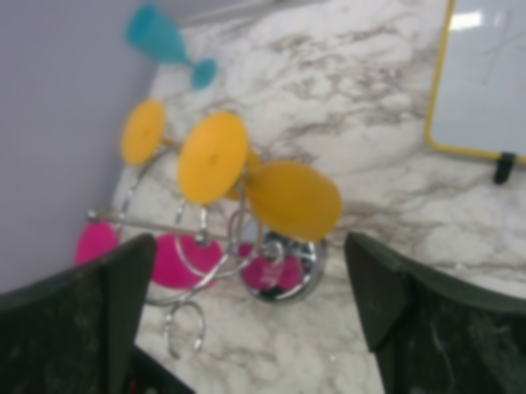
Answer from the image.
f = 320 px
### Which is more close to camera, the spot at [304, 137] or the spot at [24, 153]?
spot at [304, 137]

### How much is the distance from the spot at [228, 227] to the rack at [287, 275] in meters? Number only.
0.145

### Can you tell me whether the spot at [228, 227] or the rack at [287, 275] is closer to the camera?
rack at [287, 275]

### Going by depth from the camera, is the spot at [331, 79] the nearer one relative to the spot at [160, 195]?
yes

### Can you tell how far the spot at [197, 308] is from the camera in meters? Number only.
0.545

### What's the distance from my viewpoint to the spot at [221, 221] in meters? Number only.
0.576

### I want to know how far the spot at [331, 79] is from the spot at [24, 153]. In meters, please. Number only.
0.627

